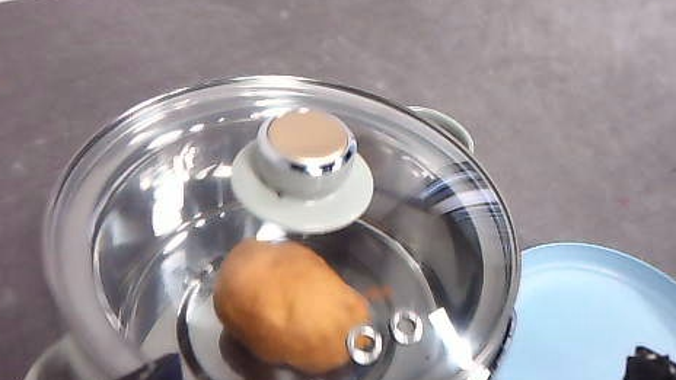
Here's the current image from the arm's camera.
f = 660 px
Given the round knob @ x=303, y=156 and the plate @ x=592, y=302, the object more distant from the gripper's fingertips is the plate.
Which way the plate @ x=592, y=302 moves to reach the lid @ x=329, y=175, left or right in the image: left.
Toward the lid, the plate @ x=592, y=302 must move in the image in this vertical direction: up.
Pushing the lid to the plate @ x=592, y=302 moves it, in depth from the camera, farther
